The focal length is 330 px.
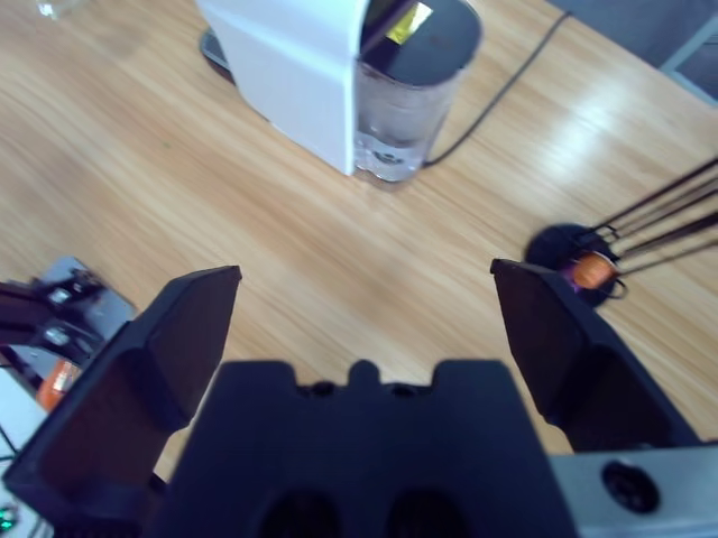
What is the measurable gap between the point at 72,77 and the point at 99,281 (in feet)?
0.989

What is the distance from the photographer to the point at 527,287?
0.098 meters

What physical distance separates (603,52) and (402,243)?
426mm

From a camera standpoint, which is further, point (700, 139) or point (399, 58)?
point (700, 139)

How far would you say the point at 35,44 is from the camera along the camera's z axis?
1.442 ft

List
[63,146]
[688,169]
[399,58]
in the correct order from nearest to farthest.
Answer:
[399,58] < [63,146] < [688,169]

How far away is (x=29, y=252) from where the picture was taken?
372 mm

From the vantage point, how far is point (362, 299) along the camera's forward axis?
0.379 metres

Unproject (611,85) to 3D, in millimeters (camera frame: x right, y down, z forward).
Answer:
(344, -280, 461)

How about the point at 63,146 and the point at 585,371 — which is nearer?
the point at 585,371

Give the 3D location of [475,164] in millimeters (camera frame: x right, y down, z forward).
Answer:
(137, -153, 425)

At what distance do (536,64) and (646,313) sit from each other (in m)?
0.363

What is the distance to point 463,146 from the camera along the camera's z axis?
42.9cm

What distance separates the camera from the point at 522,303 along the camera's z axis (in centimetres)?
10.1

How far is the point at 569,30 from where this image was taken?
1.572ft

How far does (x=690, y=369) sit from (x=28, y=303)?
2.281 feet

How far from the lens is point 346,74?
0.871 feet

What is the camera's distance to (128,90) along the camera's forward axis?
42.7cm

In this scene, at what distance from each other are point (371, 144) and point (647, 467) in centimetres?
33.9

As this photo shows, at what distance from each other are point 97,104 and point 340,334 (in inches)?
17.02

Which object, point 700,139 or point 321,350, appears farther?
point 700,139

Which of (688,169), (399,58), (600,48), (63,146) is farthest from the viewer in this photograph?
(600,48)

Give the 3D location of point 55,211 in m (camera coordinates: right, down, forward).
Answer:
(-0.368, -0.086, 0.385)
